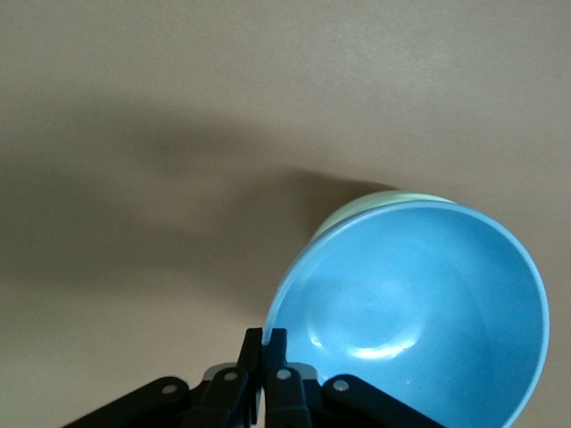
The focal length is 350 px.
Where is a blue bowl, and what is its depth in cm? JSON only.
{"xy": [417, 298], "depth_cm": 18.9}
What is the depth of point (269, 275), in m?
0.28
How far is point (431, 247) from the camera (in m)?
0.18
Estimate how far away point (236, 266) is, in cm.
27.8
